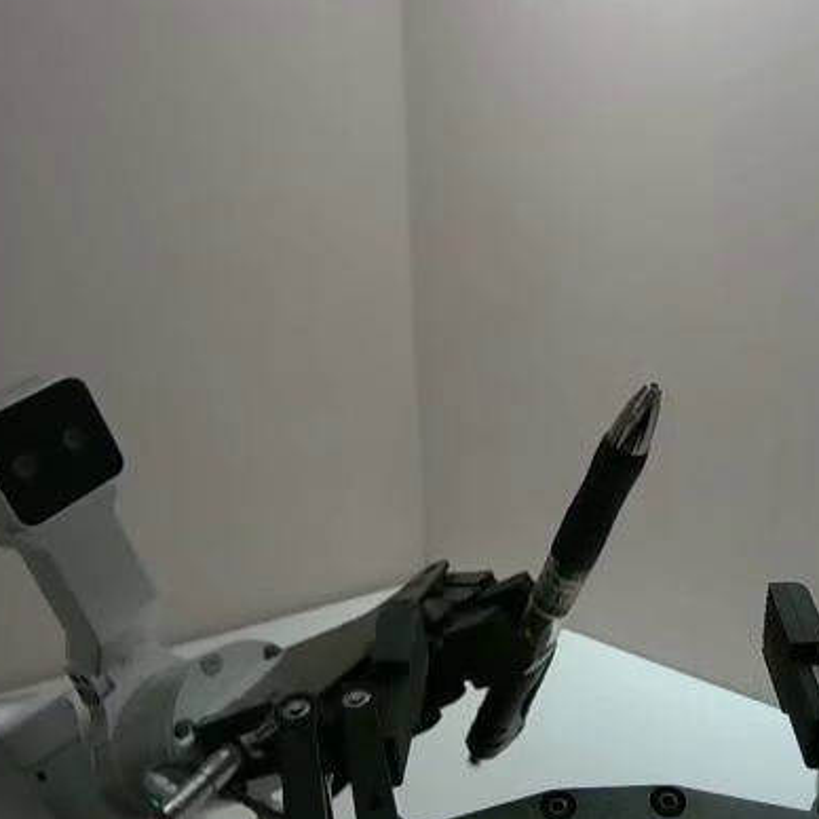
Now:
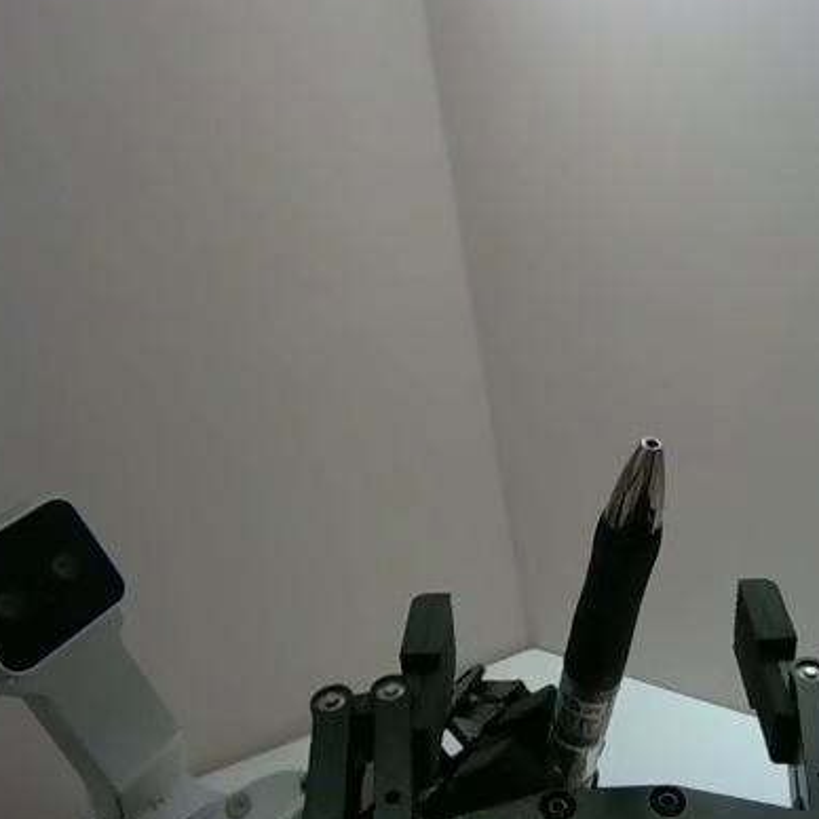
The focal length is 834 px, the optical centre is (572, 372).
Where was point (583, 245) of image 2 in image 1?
[531, 200]
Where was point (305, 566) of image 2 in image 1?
[221, 474]
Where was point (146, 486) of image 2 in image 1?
hidden
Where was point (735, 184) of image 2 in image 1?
[684, 166]
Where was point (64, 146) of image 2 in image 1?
[19, 21]
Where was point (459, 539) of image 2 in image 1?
[373, 465]
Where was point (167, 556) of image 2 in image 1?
hidden
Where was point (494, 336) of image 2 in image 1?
[431, 274]
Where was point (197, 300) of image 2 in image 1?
[142, 199]
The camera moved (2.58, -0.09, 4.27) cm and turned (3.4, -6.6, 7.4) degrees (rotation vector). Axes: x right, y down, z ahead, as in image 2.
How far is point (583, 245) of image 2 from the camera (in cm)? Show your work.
Same point in image 1: (531, 200)
Lens distortion: small
With the camera's turn undone = (531, 200) rotated by (-3.4, 6.6, -7.4) degrees = (608, 251)
Disparity in x = 608 − 583 = 25 px
Pixels from centre = 608 − 572 = 36 px
Depth = (focal length × move right − pixels from centre × move ahead) / disparity = (834 × 2.58 − 36 × 4.27) / 25 = (2151.72 − 153.72) / 25 = 1998 / 25 = 79.9 cm
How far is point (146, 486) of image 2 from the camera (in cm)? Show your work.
Same point in image 1: hidden, so can't triangulate
Depth by eye ≈ 72.1 cm
